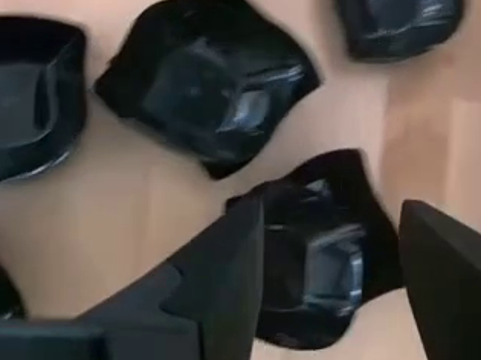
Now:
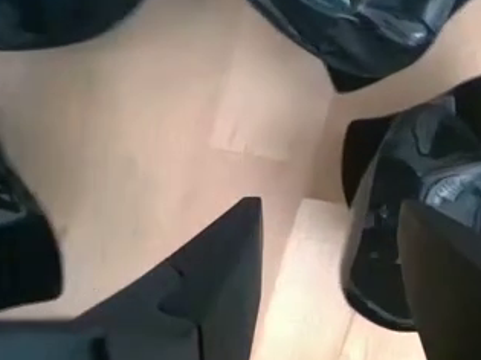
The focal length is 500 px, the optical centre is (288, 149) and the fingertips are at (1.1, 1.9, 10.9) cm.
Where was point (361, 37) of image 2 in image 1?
[222, 143]
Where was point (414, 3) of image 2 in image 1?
[251, 118]
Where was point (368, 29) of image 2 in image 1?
[227, 138]
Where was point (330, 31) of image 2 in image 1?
[197, 143]
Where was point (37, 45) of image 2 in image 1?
[20, 178]
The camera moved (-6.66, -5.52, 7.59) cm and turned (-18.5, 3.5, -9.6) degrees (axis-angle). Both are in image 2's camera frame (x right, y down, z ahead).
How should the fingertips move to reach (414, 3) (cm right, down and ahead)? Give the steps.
In image 1: (251, 118)
Lens distortion: small
Without the rotation = (251, 118) rotated by (18.5, -3.5, 9.6) degrees = (236, -63)
Disparity in x = 236 - 414 = -178 px
Pixels from centre = 236 - 288 = -52 px
Depth = (focal length * move right - pixels from centre * move ahead) / disparity = (500 * (-6.66) - (-52) * 7.59) / (-178) = (-3330 - (-394.68)) / (-178) = -2935.32 / (-178) = 16.5 cm
Right of the camera = (x - centre x) * depth / focal length = (414 - 288) * 16.5 / 500 = 4.2 cm
Down from the camera = (y - centre y) * depth / focal length = (3 - 149) * 16.5 / 500 = -4.8 cm
From the fingertips = (right, down, depth) - fingertips = (4.2, -4.8, 16.5) - (1.1, 1.9, 10.9) = (3.1, -6.7, 5.6) cm
Would closing now pinch that exact spot? no
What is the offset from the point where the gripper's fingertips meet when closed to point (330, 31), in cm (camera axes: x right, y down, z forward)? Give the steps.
In image 1: (197, 143)
Lens distortion: small
Without the rotation = (197, 143) rotated by (18.5, -3.5, 9.6) degrees = (175, -45)
Disparity in x = 175 - 330 = -155 px
Pixels from centre = 175 - 288 = -113 px
Depth = (focal length * move right - pixels from centre * move ahead) / disparity = (500 * (-6.66) - (-113) * 7.59) / (-155) = (-3330 - (-857.67)) / (-155) = -2472.33 / (-155) = 16.0 cm
Right of the camera = (x - centre x) * depth / focal length = (330 - 288) * 16.0 / 500 = 1.3 cm
Down from the camera = (y - centre y) * depth / focal length = (31 - 149) * 16.0 / 500 = -3.8 cm
From the fingertips = (right, down, depth) - fingertips = (1.3, -3.8, 16.0) - (1.1, 1.9, 10.9) = (0.2, -5.7, 5.1) cm
Would closing now pinch that exact spot? no
